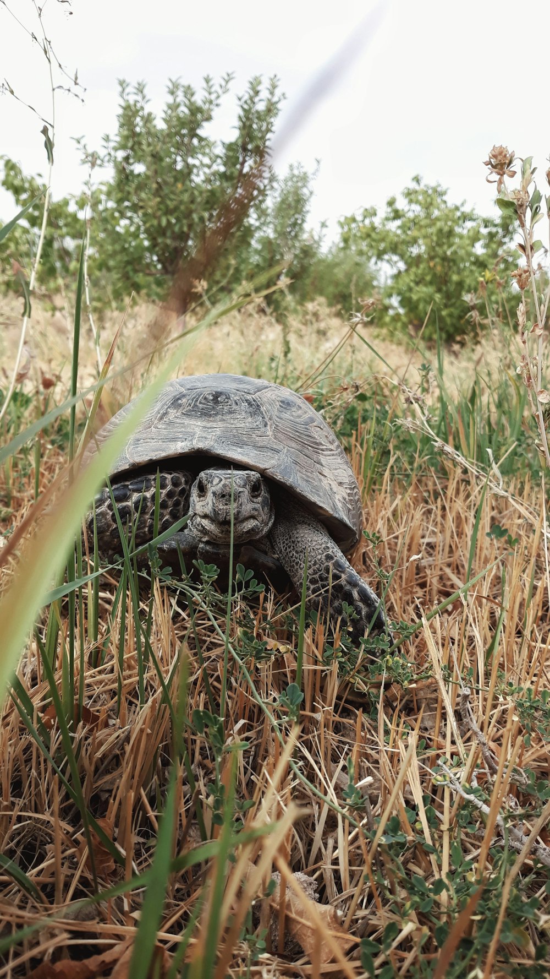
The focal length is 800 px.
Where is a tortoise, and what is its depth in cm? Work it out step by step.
Location: (249, 480)
Edges: (115, 415), (381, 612)
Apparent span = √((381 − 115)² + (612 − 415)²) = 331 px
True span ≈ 18.5 cm
Distance from the camera = focal length × true span ÷ apparent span = 800 × 18.5 ÷ 331 = 44.7 cm
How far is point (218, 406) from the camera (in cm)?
47.2
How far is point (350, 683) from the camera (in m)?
0.373
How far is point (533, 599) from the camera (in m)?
0.438
